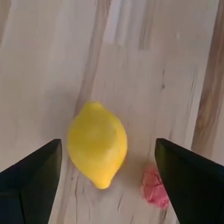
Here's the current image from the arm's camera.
1. Does the hand's line of travel pass the small pink berry at pixel (156,186) at a distance of 0.88 in or less? Reply YES or NO.
NO
2. Please report the distance between the lens and the small pink berry at pixel (156,186). A rough figure will do. Reply in plain English.
I'd estimate 6 in.
3. How far the fingers are from the yellow lemon at pixel (98,144)? A rough figure will do. Reply in plain English.
1 in.
